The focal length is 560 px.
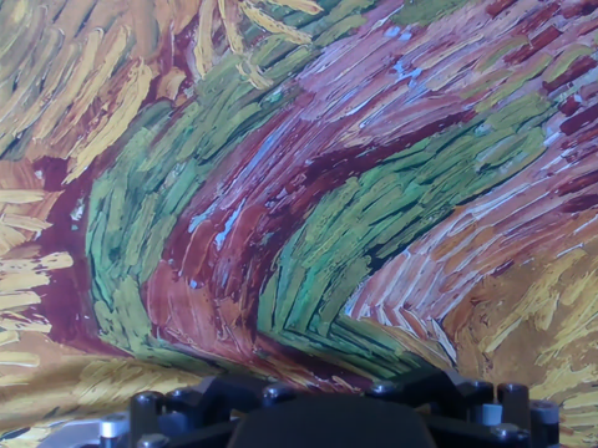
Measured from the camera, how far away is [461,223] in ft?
1.372

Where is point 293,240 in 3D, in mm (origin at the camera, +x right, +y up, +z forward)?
(-4, -13, 426)

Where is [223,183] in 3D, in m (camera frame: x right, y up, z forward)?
(-0.056, 0.031, 0.428)

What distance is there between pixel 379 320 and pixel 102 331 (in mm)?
206

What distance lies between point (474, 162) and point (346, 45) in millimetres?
131

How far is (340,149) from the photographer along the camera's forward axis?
0.423 metres

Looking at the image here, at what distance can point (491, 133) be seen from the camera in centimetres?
41.7

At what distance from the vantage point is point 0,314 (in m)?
0.436

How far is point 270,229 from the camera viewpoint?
1.400 ft

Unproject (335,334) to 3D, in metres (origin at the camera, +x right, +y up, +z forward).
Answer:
(0.028, -0.083, 0.423)

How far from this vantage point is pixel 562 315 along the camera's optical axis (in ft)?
1.360

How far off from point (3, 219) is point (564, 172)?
0.422 metres

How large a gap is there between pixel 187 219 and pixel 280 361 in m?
0.128

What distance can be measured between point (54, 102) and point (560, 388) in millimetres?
434

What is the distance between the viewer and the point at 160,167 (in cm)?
43.1

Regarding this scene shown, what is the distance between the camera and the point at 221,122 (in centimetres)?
42.8

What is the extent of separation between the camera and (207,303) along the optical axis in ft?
1.408

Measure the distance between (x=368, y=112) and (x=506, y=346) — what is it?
205mm
